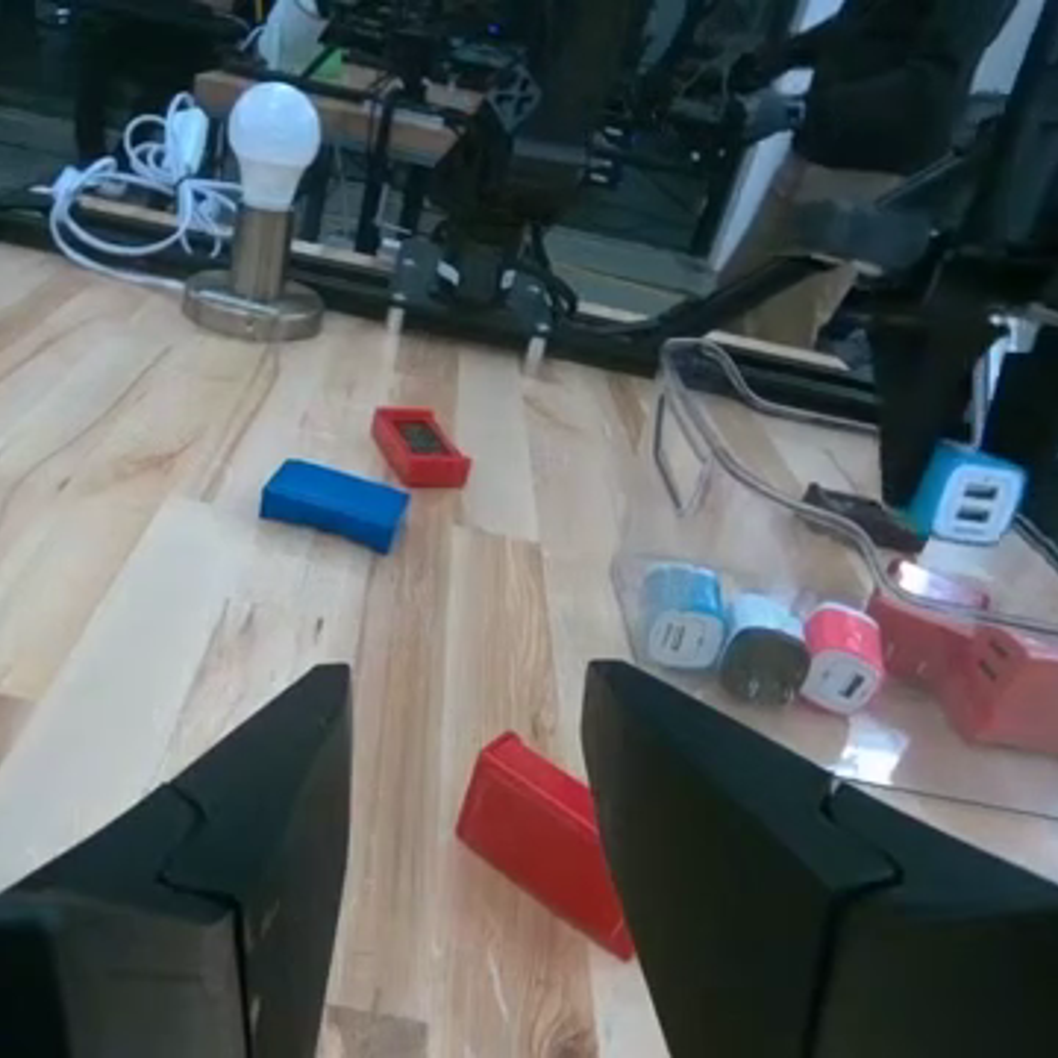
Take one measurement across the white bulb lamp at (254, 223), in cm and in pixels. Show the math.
Physical span ~ 15.8 cm
Edges: (254, 86), (254, 339)
Apparent span = 339 - 86 = 253 px
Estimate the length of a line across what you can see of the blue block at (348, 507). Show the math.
Physical span ~ 6.2 cm
Edges: (269, 485), (398, 522)
Apparent span = sqrt((398 - 269)**2 + (522 - 485)**2) = 134 px
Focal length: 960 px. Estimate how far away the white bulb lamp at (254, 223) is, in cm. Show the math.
Distance = focal length * physical span / apparent span = 960 * 15.8 / 253 = 60.0 cm
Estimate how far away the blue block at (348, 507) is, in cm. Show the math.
Distance = focal length * physical span / apparent span = 960 * 6.2 / 134 = 44.4 cm
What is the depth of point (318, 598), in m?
0.391
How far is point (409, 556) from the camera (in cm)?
43.4
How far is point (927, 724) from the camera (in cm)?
36.6
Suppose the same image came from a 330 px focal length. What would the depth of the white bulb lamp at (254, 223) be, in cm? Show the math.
Distance = focal length * physical span / apparent span = 330 * 15.8 / 253 = 20.6 cm
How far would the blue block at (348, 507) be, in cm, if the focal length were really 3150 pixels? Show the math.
Distance = focal length * physical span / apparent span = 3150 * 6.2 / 134 = 145.7 cm
